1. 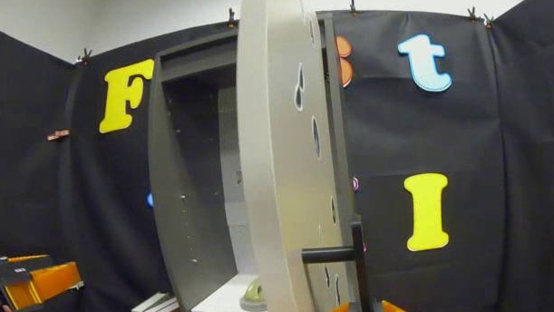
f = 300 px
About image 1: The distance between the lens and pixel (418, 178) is 98 cm.
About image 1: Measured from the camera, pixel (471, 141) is 98 cm away.
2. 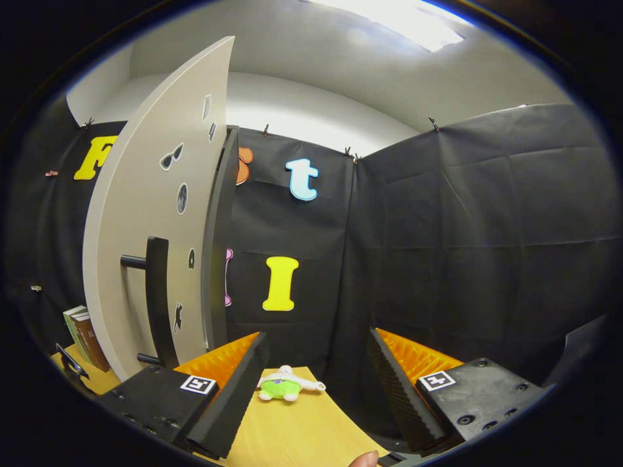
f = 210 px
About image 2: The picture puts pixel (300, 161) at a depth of 116 cm.
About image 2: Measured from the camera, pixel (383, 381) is 9 cm away.
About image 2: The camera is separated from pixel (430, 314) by 67 cm.
